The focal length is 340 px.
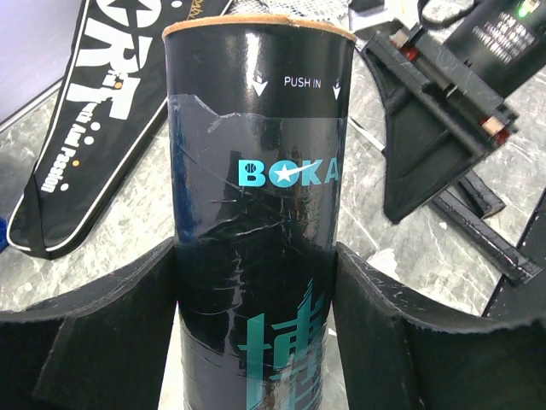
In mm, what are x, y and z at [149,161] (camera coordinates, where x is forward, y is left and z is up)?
(476, 175, 65)

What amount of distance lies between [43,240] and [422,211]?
45.9cm

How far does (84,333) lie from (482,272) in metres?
0.387

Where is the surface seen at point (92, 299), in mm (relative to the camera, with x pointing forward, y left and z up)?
(80, 44, -22)

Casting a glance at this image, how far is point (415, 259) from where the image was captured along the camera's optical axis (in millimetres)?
365

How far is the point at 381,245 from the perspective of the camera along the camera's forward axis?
37.8 cm

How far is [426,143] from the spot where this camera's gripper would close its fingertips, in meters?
0.135

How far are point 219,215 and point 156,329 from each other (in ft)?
0.143

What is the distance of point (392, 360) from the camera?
0.232ft

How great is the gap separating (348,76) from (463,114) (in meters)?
0.131

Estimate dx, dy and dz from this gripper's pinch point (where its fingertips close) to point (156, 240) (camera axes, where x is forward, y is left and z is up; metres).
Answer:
(0.266, 0.138, -0.024)

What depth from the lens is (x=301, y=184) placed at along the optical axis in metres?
0.102

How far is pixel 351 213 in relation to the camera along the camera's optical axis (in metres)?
0.401

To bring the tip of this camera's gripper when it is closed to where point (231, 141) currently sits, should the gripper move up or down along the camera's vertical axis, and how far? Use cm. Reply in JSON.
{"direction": "up", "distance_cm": 3.7}

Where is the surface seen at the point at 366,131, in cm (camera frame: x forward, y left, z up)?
(45.7, -13.0, 10.4)

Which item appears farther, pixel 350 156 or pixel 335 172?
pixel 350 156

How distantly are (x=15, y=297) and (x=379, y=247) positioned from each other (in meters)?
0.437

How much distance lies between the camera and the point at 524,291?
333mm

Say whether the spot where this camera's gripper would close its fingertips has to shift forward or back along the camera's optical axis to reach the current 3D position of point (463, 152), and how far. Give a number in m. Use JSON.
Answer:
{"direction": "forward", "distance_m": 0.048}

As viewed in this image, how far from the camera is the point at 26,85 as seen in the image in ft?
1.904

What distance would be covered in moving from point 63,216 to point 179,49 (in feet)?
1.334

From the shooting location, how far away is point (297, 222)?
0.345ft

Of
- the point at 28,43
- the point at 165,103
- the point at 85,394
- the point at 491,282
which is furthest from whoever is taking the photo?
the point at 28,43

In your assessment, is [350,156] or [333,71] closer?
[333,71]

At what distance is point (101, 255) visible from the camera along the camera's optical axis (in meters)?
0.414

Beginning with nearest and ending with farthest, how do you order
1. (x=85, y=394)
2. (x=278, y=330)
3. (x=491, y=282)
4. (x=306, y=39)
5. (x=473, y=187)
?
1. (x=85, y=394)
2. (x=306, y=39)
3. (x=278, y=330)
4. (x=491, y=282)
5. (x=473, y=187)
